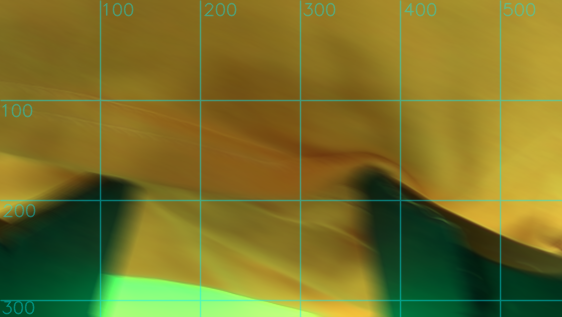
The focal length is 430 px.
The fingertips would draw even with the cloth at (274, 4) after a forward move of 1.8 cm.
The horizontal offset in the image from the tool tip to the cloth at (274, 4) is 0.9 cm right.
